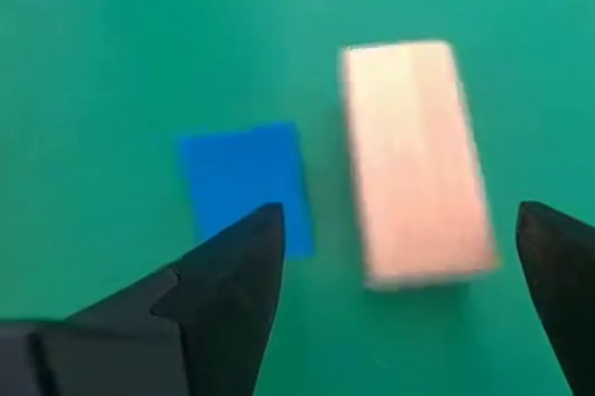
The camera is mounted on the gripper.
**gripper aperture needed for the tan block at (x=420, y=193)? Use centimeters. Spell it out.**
three centimetres

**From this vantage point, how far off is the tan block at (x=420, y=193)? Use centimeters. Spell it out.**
eleven centimetres

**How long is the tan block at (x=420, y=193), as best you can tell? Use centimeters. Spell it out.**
six centimetres

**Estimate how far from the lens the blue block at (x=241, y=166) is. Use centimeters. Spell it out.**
twelve centimetres

